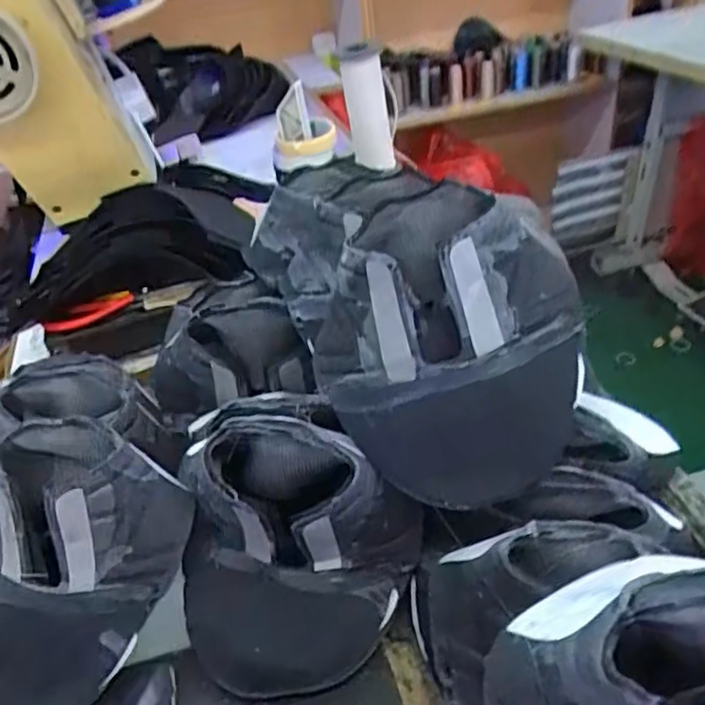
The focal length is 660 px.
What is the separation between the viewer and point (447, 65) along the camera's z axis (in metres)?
2.640

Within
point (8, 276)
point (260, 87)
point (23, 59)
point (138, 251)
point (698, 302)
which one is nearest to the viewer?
point (23, 59)

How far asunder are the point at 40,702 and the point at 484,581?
0.298 m

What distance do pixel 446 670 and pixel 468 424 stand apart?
0.157 metres

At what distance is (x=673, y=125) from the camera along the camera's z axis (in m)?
2.278

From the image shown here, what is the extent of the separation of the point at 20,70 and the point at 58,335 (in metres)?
0.308

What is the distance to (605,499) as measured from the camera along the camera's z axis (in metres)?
0.409

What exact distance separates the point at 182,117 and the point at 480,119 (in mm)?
1405

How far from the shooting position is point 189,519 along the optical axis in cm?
45.8

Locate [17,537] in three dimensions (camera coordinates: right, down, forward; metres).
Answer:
(-0.232, 0.128, 0.458)

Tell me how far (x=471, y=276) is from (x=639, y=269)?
2418 mm

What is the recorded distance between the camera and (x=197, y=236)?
783mm

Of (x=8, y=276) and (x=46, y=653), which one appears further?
(x=8, y=276)

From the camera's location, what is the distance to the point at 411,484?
1.424 ft

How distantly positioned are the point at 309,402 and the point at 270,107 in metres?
1.384

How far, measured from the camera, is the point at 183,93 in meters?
1.787

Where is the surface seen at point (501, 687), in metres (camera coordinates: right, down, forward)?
(0.081, 0.183, 0.362)

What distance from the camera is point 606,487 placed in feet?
1.331

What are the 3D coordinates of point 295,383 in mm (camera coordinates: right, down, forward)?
(-47, 26, 547)

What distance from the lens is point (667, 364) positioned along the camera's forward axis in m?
2.141

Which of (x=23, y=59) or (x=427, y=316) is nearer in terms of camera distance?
(x=427, y=316)

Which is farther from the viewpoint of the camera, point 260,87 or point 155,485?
point 260,87

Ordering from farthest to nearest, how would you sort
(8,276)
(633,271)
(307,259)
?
(633,271) → (8,276) → (307,259)
